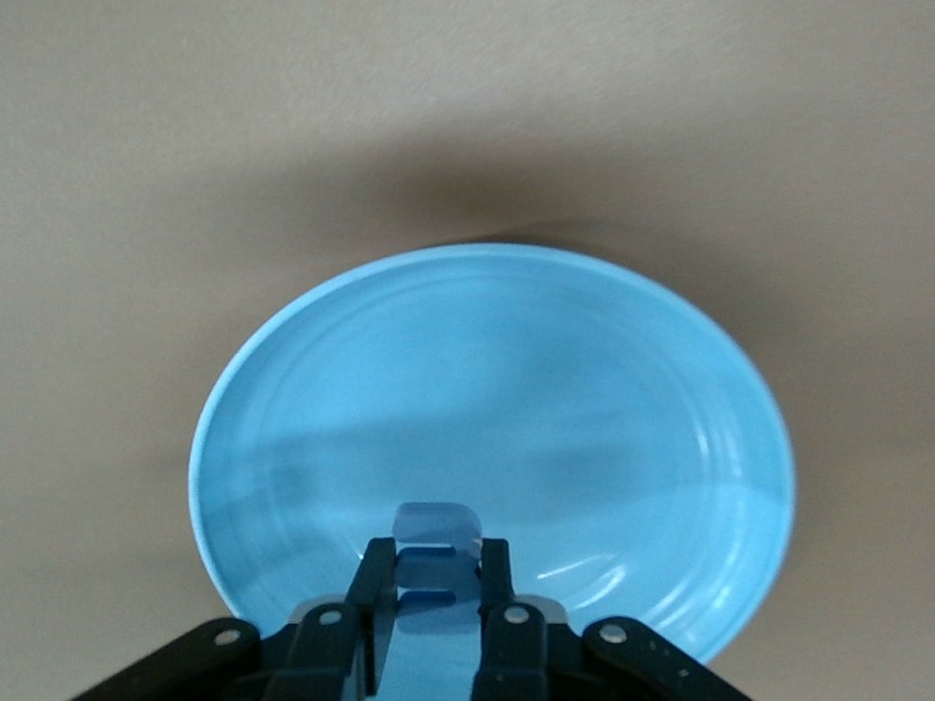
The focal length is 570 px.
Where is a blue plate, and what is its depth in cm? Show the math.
Location: (533, 386)
Edges: (197, 426), (790, 464)
Apparent size = √((790 − 197)² + (464 − 426)²) = 594 px
Real size ≈ 18.2 cm
Distance from the camera = focal length × real size ÷ apparent size = 570 × 18.2 ÷ 594 = 17.5 cm
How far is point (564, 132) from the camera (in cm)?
16.2
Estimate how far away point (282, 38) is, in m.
0.154
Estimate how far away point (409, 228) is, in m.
0.174
